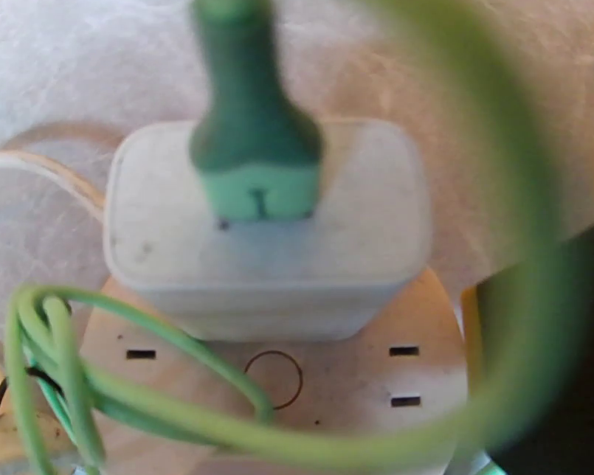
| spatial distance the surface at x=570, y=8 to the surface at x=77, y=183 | 22 cm |
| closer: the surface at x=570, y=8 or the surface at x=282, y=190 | The surface at x=282, y=190 |
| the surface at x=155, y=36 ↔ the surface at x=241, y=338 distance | 15 cm |
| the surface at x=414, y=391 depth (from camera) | 12 cm |
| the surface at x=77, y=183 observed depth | 19 cm |
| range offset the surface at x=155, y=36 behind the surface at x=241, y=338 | 8 cm |
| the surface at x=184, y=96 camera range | 19 cm |
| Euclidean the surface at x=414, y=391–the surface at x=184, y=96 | 14 cm |
